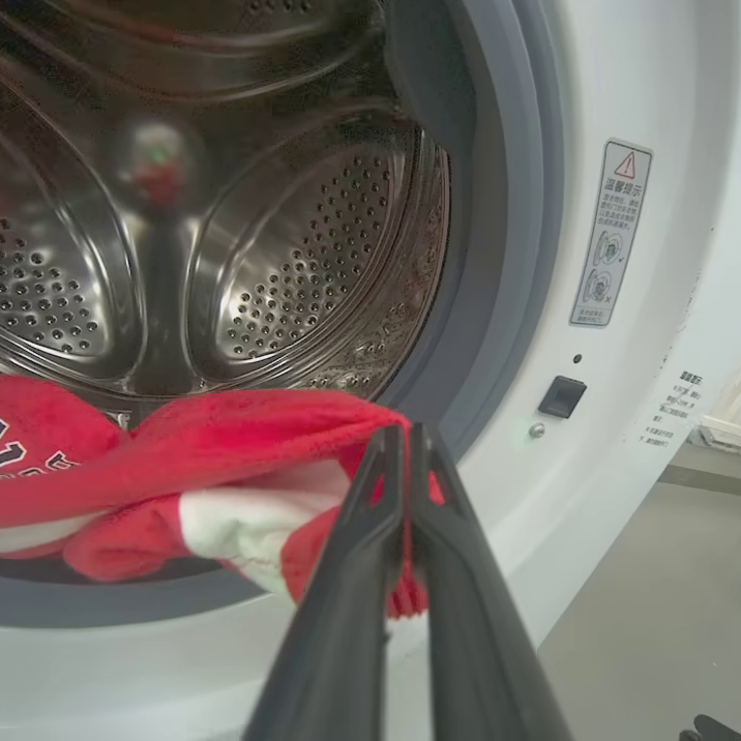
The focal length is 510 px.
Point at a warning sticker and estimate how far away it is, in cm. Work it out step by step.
Position in the image: (610, 235)
Opposite edges: (593, 326), (630, 144)
Apparent span = √((630 − 593)² + (326 − 144)²) = 186 px
Actual span ≈ 8.0 cm
Depth = focal length × actual span ÷ apparent span = 510 × 8.0 ÷ 186 = 21.9 cm
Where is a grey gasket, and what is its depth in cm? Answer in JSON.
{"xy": [508, 256], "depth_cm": 20.2}
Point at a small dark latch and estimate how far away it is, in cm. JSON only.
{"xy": [559, 395], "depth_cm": 25.1}
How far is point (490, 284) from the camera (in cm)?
21.1
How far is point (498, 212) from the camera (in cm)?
19.5
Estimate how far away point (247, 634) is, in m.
0.26
